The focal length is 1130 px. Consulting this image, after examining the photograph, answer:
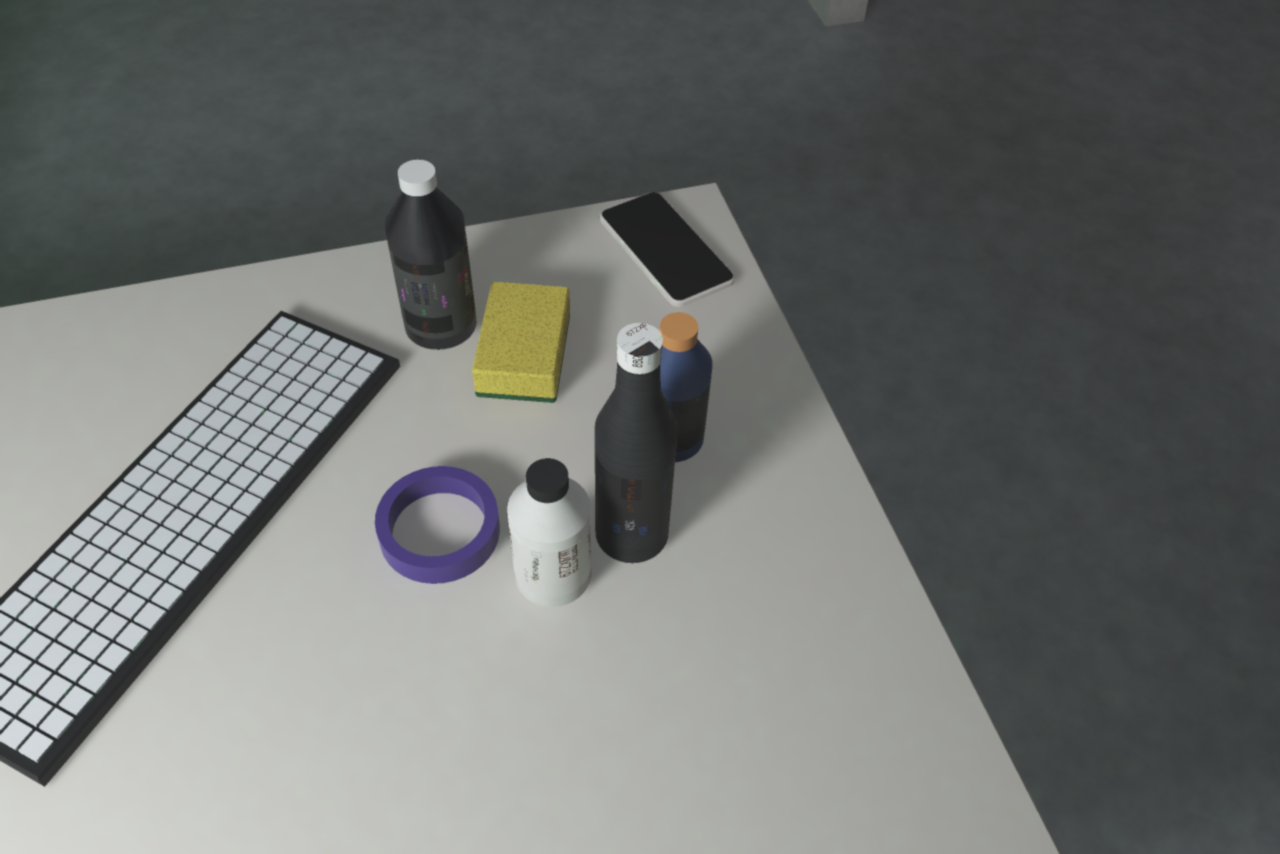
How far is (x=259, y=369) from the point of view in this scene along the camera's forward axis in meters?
0.997

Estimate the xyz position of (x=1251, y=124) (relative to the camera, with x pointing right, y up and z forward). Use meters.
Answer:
(1.324, 0.655, 2.452)

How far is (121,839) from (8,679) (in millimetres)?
152

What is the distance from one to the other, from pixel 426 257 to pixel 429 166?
0.075 metres

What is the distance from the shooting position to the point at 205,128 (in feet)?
7.689

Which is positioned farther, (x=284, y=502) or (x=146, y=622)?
(x=284, y=502)

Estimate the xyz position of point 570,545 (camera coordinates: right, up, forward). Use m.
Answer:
(-0.050, -0.086, 0.817)

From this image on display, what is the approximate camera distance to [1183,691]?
162.0 cm

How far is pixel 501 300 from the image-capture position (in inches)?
40.58

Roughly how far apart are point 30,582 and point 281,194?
4.920 feet

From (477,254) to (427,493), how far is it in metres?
0.290

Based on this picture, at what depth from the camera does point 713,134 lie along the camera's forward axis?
7.803 feet

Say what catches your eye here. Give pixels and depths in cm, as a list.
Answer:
- phone (667, 249): 111.9 cm

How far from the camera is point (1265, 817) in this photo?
151.0cm

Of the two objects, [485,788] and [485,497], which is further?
[485,497]

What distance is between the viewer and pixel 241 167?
89.39 inches

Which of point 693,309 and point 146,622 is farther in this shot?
point 693,309

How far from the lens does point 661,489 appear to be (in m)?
0.837
